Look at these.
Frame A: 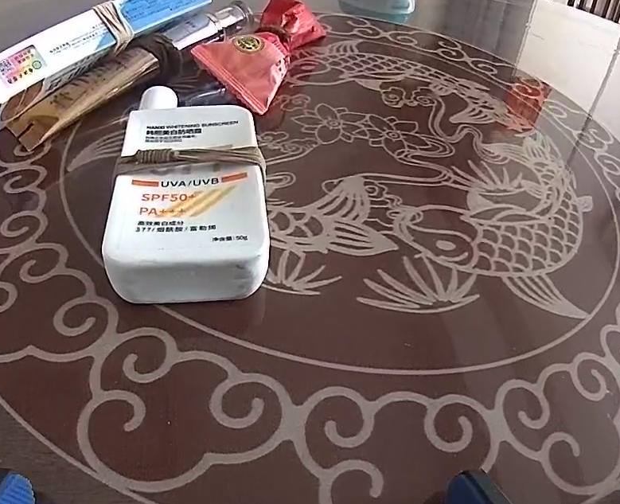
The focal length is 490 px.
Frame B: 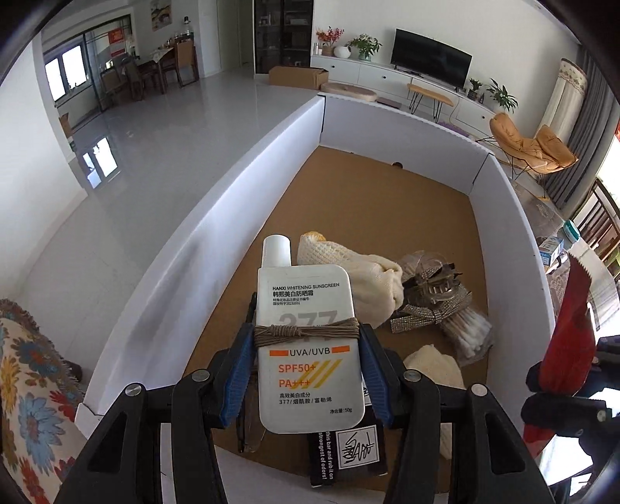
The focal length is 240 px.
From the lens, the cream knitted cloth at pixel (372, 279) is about 164 mm away.
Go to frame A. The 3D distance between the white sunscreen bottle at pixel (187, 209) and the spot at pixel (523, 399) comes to 116 mm.
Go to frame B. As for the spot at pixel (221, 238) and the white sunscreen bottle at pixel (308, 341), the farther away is the spot at pixel (221, 238).
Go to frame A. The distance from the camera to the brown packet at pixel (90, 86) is 208 mm.
